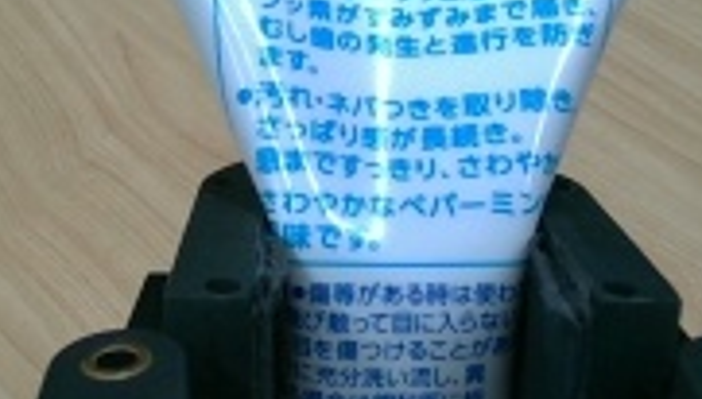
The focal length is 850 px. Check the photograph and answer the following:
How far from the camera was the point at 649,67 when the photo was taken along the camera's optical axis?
32.9 centimetres

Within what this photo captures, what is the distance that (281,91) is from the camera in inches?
3.37

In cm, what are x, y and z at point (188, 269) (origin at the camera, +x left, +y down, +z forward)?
(1.5, 0.6, 7.8)

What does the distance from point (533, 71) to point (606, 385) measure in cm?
3.1

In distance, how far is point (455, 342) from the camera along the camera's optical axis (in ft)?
0.29

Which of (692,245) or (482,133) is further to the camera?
(692,245)

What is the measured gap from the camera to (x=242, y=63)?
0.09 metres

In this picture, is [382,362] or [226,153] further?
[226,153]

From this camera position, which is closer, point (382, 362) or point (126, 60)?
point (382, 362)

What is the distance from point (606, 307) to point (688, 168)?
0.802 feet

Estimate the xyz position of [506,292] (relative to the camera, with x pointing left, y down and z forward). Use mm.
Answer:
(-16, 10, 88)

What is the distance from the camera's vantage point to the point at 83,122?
319mm

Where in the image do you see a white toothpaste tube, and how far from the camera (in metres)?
(409, 106), 0.085 metres

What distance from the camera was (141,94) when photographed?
0.33m

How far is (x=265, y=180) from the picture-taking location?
0.09 meters

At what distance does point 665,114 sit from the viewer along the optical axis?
0.31m

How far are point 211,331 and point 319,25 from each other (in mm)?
32
